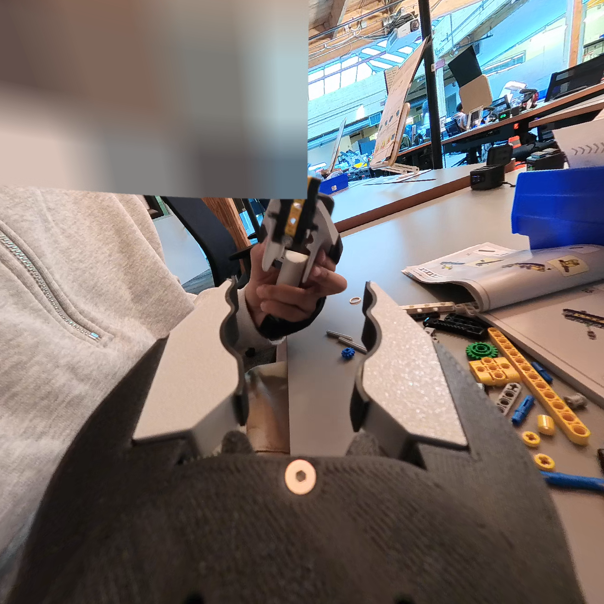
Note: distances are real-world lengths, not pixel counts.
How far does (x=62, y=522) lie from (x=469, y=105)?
308.8 centimetres

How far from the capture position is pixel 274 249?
0.235m

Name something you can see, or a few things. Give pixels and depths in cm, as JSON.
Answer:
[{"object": "small black box", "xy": [488, 176], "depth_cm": 63.7}, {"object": "grey zipped sweater", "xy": [65, 294], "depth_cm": 16.8}, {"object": "wooden stand", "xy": [401, 132], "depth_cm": 106.2}, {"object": "dark office chair", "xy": [209, 235], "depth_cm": 116.2}, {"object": "table", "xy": [408, 228], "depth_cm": 58.6}]

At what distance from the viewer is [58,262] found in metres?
0.175

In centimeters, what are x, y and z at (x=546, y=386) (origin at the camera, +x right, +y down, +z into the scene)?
(15.8, 5.5, 16.4)

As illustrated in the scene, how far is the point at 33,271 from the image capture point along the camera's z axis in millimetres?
150

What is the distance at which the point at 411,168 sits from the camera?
1.218m

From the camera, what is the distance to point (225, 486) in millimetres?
48

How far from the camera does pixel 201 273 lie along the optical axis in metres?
4.278

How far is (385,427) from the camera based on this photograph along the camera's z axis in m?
0.067

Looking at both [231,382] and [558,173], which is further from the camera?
[558,173]

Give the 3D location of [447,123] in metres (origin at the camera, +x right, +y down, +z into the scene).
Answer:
(2.162, -2.652, 3.758)

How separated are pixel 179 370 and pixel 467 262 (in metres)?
0.388

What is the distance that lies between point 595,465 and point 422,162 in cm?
472.5

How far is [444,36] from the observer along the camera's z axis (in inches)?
189.76

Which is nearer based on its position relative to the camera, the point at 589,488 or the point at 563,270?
the point at 589,488

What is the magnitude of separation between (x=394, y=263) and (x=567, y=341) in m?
0.277

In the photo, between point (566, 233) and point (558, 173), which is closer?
point (558, 173)
